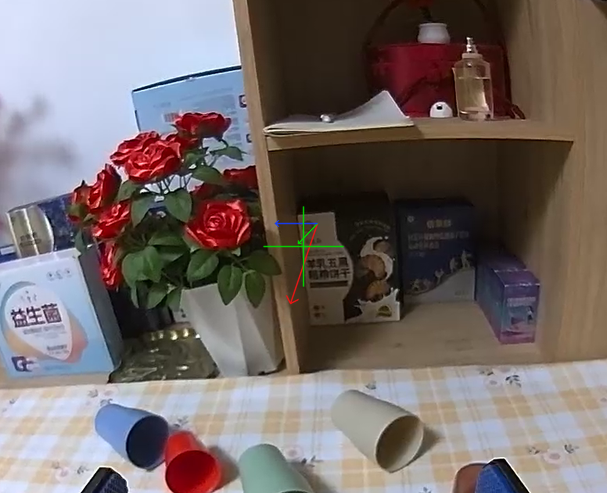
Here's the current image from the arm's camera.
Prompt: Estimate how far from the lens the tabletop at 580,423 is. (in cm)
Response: 52.3 centimeters.

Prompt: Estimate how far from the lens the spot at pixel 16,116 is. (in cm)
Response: 99.2 centimeters.

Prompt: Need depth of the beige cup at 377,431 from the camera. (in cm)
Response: 48.1 centimeters.

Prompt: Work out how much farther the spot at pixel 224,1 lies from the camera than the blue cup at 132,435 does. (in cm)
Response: 35.1 centimeters.

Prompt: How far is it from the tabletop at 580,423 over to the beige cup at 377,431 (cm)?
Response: 28.9 centimeters.

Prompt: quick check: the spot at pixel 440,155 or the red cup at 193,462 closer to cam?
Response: The red cup at 193,462.

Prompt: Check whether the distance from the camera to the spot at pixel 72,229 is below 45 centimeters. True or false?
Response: False.

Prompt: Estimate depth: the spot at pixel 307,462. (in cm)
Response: 53.0 centimeters.

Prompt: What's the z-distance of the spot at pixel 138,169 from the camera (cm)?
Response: 57.2 centimeters.

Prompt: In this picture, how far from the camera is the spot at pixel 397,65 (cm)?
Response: 76.2 centimeters.

